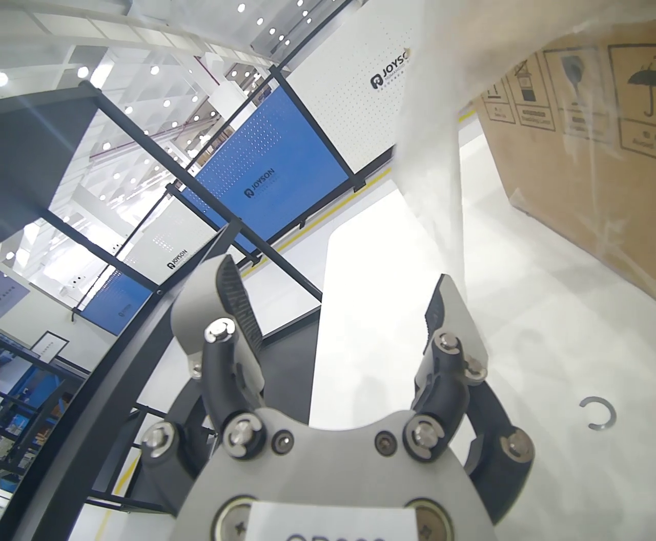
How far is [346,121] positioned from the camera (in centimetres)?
202.5

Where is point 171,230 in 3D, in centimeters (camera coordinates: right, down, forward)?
(-175.7, -43.2, 257.1)

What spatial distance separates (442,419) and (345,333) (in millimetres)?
238

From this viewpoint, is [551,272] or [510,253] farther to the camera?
[510,253]

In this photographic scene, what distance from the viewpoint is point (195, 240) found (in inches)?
103.74

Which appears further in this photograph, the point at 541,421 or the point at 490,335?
the point at 490,335

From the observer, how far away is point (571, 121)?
0.397 ft

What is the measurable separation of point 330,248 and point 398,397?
315 millimetres

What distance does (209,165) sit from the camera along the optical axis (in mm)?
2211

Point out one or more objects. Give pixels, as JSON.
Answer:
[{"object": "filmy white sheet", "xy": [431, 154]}]

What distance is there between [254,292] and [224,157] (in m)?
1.262

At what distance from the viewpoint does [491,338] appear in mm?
192

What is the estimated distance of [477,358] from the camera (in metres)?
0.083

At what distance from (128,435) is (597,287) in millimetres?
1639

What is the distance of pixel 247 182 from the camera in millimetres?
2322

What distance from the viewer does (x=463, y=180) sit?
347mm

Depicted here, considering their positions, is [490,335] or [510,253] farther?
[510,253]

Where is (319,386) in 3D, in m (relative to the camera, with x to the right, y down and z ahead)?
(-0.017, 0.128, 0.269)
